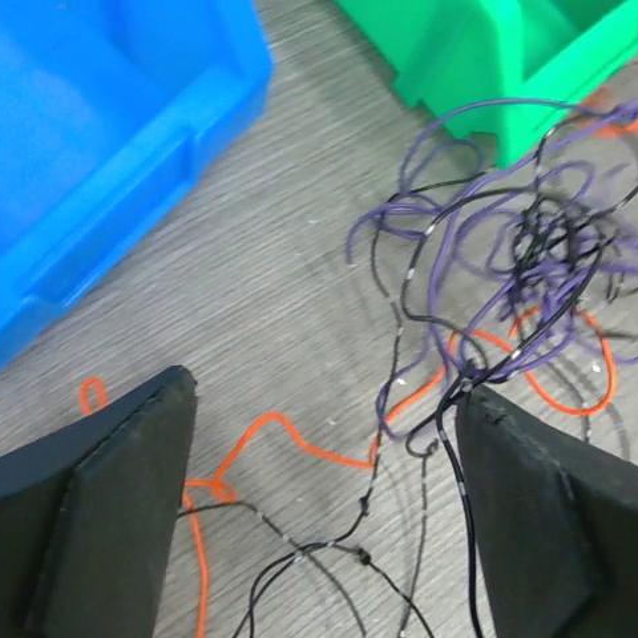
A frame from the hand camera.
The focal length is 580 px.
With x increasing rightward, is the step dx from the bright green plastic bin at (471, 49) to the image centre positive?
No.
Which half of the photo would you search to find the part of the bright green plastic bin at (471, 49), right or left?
Right.
